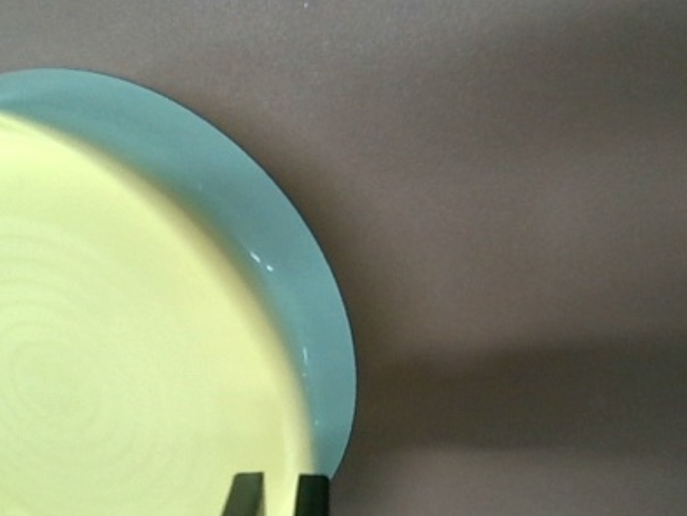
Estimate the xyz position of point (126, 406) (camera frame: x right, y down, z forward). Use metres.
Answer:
(-0.070, 0.048, 0.215)

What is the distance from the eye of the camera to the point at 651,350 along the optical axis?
0.17 metres

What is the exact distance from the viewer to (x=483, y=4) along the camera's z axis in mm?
157

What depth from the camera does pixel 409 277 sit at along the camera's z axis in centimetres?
18.5

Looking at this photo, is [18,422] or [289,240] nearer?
[289,240]

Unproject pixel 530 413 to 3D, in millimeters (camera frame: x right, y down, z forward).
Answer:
(52, 43, 188)

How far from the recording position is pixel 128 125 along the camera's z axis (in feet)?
0.64

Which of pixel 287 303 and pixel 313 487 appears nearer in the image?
pixel 313 487

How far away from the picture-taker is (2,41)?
0.20 m

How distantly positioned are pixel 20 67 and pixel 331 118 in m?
0.10

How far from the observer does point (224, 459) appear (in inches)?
8.24

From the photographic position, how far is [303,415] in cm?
18.9

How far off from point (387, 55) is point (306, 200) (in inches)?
1.75

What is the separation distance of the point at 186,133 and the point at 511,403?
118 millimetres

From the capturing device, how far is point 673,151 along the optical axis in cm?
15.6

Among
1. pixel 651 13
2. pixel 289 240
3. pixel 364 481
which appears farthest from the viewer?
pixel 364 481

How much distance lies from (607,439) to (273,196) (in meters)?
0.11

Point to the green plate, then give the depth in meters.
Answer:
[273,251], 0.191 meters
